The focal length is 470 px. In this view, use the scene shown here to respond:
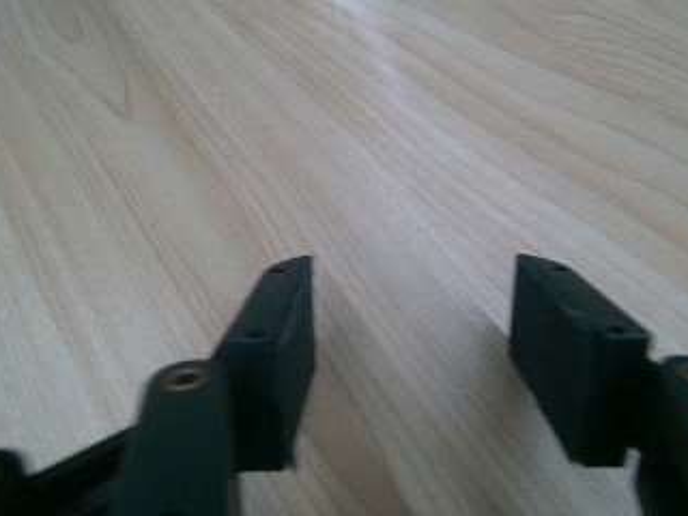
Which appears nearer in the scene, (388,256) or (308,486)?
(308,486)

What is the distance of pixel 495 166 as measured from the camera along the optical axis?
5.22 inches

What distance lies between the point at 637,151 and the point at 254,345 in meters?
0.13

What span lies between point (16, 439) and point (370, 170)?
0.10 metres

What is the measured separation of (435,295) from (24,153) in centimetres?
13.1

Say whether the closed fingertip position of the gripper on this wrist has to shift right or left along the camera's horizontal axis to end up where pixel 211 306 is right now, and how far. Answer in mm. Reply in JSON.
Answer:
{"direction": "left", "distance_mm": 48}

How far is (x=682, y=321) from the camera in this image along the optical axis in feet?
0.35

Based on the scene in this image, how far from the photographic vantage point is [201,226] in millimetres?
128

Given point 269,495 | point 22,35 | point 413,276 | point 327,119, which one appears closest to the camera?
point 269,495

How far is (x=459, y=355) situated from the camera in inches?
4.17

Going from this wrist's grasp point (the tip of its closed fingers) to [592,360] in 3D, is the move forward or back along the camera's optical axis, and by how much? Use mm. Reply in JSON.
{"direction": "back", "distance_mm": 48}

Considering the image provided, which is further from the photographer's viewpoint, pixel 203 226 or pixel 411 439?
pixel 203 226

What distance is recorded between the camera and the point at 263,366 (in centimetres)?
6.7

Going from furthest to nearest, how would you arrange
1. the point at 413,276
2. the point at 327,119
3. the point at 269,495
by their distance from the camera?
the point at 327,119
the point at 413,276
the point at 269,495

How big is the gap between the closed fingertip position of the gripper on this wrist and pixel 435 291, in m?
0.007

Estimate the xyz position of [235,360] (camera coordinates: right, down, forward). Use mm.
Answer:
(-15, 14, 67)

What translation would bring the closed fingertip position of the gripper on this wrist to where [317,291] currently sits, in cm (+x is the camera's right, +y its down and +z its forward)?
(-2.2, 0.2, 0.5)

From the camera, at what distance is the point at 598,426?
67 millimetres

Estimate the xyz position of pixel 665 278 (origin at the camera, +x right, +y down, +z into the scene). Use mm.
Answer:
(81, 5, 112)

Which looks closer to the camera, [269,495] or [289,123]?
[269,495]

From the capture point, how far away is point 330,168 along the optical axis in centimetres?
13.6

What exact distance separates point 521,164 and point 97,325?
0.392ft

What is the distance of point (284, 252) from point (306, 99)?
0.188 feet

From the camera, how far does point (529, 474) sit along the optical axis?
93 mm

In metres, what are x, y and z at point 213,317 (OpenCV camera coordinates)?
(-0.031, 0.014, 0.115)

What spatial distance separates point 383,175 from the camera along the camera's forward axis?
0.13 meters
